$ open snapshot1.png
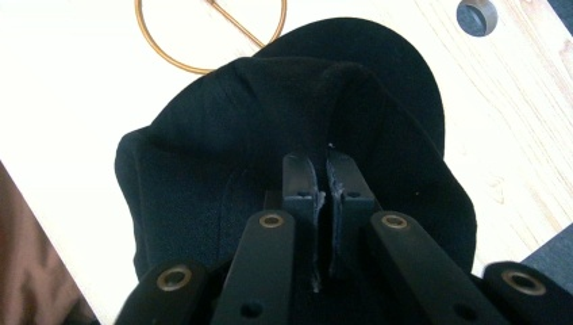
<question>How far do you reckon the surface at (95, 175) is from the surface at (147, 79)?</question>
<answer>4.4 inches</answer>
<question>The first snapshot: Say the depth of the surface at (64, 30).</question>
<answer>11.9 inches</answer>
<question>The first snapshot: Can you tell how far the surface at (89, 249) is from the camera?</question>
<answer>11.4 inches</answer>
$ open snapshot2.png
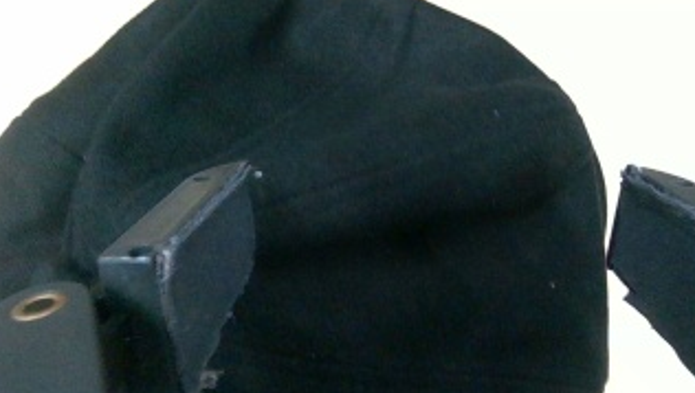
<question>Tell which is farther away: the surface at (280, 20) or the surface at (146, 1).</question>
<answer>the surface at (146, 1)</answer>
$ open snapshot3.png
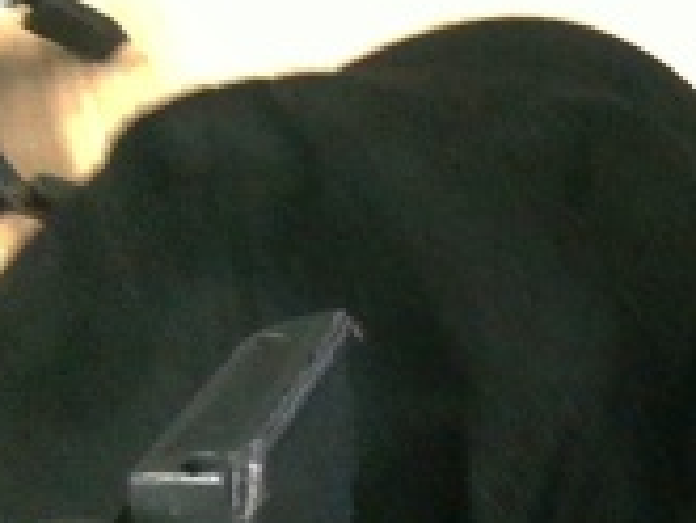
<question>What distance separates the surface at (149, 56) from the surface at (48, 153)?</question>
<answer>2.7 inches</answer>
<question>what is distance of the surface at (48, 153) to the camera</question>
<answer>17.9 inches</answer>
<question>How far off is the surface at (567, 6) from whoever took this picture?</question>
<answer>19.4 inches</answer>
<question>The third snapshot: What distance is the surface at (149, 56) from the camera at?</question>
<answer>18.9 inches</answer>
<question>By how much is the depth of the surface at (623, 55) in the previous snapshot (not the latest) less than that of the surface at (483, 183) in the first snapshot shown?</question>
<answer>1.8 inches</answer>
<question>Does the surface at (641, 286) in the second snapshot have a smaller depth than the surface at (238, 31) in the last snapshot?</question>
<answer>yes</answer>
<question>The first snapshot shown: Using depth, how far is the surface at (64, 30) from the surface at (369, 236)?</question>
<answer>14.7 inches</answer>
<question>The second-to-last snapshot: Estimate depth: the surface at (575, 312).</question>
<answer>5.4 inches</answer>
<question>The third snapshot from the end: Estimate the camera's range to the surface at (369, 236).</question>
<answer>2.9 inches</answer>
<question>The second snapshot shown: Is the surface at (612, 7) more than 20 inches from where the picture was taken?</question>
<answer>no</answer>
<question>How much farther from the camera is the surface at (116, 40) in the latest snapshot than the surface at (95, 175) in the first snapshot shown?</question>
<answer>6.9 inches</answer>
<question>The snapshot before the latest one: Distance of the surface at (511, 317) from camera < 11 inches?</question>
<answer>yes</answer>
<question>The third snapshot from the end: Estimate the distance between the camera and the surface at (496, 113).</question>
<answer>13.0 inches</answer>
